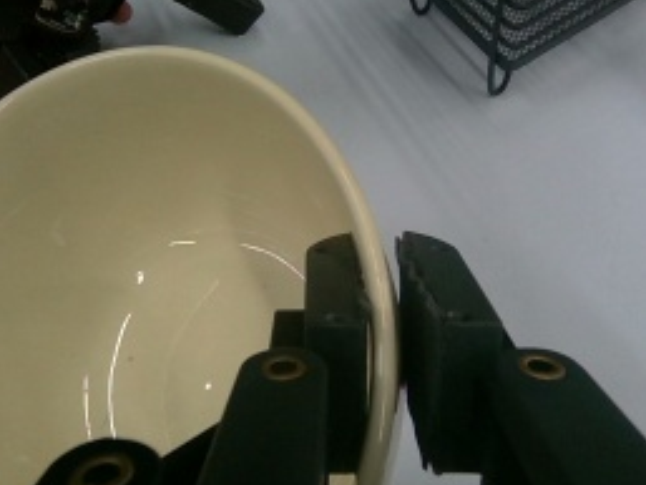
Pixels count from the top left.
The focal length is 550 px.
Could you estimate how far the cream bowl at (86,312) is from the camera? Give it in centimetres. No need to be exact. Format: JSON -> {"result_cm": 16}
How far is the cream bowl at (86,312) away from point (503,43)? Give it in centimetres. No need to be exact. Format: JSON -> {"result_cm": 18}
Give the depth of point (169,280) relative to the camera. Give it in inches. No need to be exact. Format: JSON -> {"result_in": 7}
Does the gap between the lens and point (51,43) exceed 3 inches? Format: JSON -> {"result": true}
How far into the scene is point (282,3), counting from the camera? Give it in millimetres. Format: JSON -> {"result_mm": 297}
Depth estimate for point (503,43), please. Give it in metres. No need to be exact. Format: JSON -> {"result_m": 0.22}
